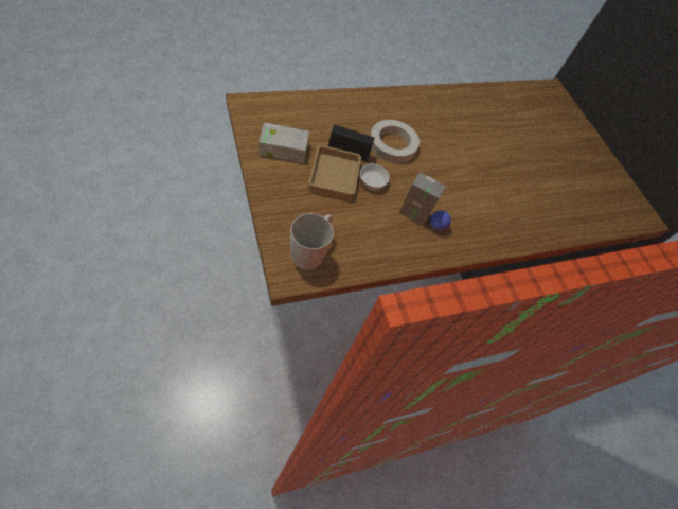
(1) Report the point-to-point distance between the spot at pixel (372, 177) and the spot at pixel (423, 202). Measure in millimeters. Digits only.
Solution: 147
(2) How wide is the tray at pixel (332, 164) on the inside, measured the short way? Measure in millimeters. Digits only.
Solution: 90
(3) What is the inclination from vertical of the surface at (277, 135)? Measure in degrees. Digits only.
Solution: 90
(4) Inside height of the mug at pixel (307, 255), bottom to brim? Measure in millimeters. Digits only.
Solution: 82
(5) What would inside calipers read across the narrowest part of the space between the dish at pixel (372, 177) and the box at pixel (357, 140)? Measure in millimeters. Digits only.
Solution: 24
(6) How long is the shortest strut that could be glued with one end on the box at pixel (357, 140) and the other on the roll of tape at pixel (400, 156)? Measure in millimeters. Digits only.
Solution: 12
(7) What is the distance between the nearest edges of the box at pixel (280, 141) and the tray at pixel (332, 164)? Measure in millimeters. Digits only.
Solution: 21
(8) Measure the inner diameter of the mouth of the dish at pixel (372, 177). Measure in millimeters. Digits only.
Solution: 63
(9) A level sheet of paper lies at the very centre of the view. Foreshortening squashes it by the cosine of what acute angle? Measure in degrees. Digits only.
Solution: 33
